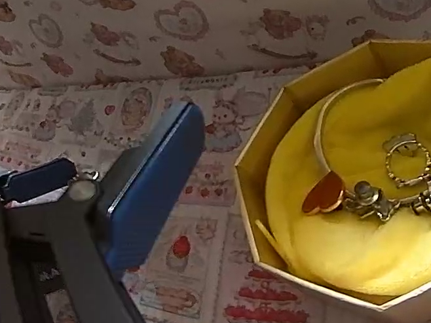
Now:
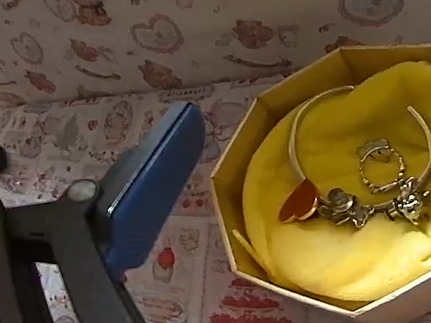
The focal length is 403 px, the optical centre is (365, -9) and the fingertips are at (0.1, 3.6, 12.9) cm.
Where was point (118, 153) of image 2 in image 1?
[132, 141]
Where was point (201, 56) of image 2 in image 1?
[226, 44]
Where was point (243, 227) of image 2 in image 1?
[265, 217]
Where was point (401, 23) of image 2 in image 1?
[430, 19]
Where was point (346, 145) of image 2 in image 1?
[372, 138]
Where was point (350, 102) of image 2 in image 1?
[378, 95]
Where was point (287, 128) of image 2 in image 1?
[313, 119]
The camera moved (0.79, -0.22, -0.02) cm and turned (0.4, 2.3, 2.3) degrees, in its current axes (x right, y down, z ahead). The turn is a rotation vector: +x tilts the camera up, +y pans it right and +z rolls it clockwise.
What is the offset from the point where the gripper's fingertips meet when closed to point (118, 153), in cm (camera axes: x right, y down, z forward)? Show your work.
Match in image 1: (132, 141)
Lens distortion: too large to triangulate
Depth by eye: about 21.4 cm
Right of the camera: about -16.3 cm
Down from the camera: about 10.7 cm
Offset = (right, down, depth) - fingertips = (-16.3, 10.7, 21.4) - (0.1, 3.6, 12.9) = (-16.4, 7.1, 8.5) cm
If I closed now, would that point be between the fingertips? no
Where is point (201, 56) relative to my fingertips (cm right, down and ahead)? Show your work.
Match in image 1: (226, 44)
Lens distortion: too large to triangulate
Depth by eye: about 23.7 cm
Right of the camera: about -10.3 cm
Down from the camera: about 4.0 cm
Offset = (right, down, depth) - fingertips = (-10.3, 4.0, 23.7) - (0.1, 3.6, 12.9) = (-10.4, 0.4, 10.8) cm
If I closed now, would that point be between the fingertips? no
